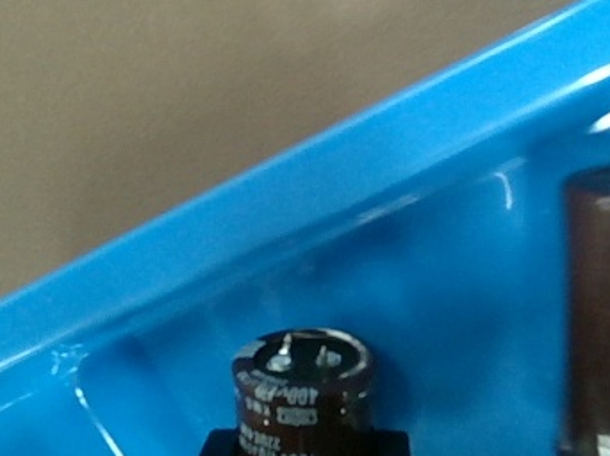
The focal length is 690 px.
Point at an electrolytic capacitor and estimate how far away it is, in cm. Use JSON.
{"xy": [302, 451], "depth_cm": 13.3}
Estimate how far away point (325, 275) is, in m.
0.157
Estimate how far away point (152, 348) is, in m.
0.169
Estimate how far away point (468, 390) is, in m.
0.161
